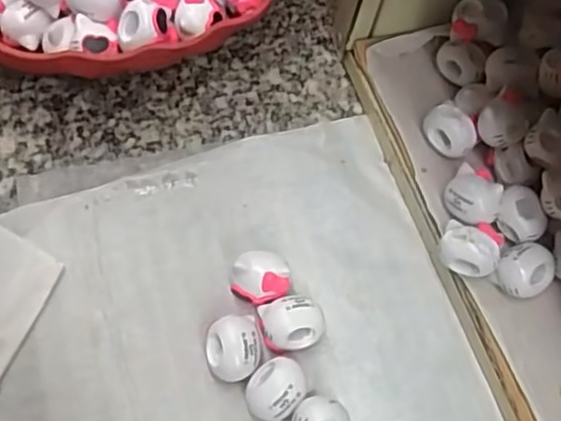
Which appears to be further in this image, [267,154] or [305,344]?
[267,154]

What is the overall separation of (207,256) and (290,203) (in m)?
0.04

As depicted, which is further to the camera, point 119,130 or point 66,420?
point 119,130

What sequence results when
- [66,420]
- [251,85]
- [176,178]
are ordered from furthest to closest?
1. [251,85]
2. [176,178]
3. [66,420]

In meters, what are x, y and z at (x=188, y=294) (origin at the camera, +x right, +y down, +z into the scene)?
(-0.040, 0.036, 0.289)

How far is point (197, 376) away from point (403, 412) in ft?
0.28

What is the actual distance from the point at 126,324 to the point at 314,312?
0.08 meters

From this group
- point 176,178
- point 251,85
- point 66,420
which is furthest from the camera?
point 251,85

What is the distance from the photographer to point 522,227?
28.1 centimetres

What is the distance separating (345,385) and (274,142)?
4.45 inches

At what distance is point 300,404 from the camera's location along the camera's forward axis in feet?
0.84

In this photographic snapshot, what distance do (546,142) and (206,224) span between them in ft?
0.50

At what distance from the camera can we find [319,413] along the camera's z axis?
0.25 metres

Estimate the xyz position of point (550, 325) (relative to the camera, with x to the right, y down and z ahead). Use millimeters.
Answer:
(116, 49, 282)

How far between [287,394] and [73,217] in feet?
0.40

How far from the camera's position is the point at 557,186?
0.885 ft

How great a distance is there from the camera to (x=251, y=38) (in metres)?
0.35

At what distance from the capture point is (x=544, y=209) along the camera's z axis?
0.28 metres

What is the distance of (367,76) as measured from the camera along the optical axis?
325mm

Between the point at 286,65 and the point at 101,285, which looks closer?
the point at 101,285

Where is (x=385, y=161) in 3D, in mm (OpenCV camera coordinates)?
(51, -24, 322)

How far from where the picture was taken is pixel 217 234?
0.30 m

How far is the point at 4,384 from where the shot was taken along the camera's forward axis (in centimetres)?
26.9
